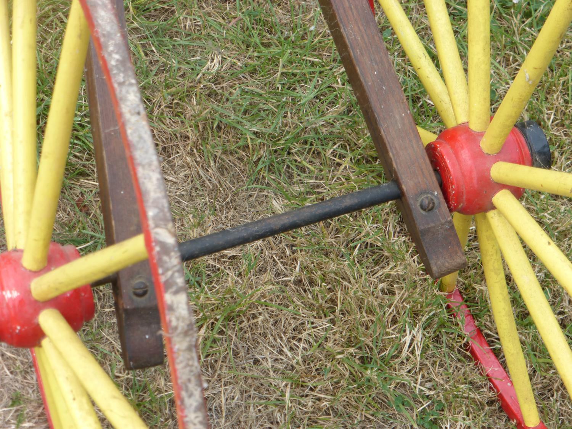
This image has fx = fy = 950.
[request] For a 5 centimetres opening, is the red wheel hub cap at column 473, row 167 narrow enough? Yes or no?
[reply] no
[request] Depth estimate for the metal axle rod at column 283, row 224, please. [cm]
[reply] about 102.6 centimetres
[request] Give your best guess for how wide the metal axle rod at column 283, row 224 is. [cm]
[reply] about 1.7 centimetres
[request] Estimate the true distance between the yellow spoke at column 90, row 268 and the red wheel hub cap at column 473, row 167. [cm]
[reply] about 43.3 centimetres
[request] Is the breadth of the yellow spoke at column 90, row 268 smaller than 1 centimetre? Yes or no?
[reply] no
[request] What's the physical length of the metal axle rod at column 283, row 224? [cm]
[reply] about 39.6 centimetres
[request] When you look at this picture and think about how far things are from the camera, which would you say is nearer, the red wheel hub cap at column 473, row 167 or the yellow spoke at column 90, row 268?
[reply] the yellow spoke
